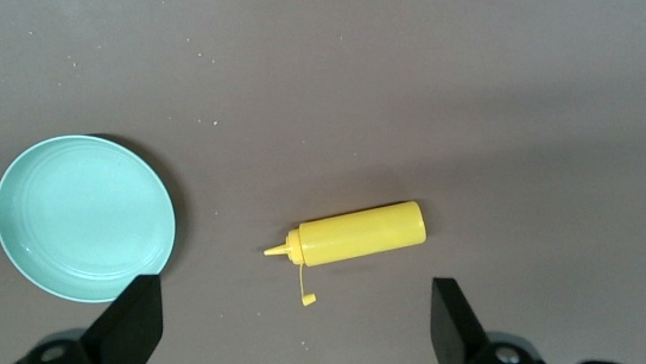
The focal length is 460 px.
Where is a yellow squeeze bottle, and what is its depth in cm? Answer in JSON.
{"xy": [369, 231], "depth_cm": 50.1}
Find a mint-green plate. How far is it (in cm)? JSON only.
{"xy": [82, 209], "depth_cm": 52.7}
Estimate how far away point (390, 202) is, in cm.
53.8
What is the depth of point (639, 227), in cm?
55.1
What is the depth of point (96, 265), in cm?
54.0
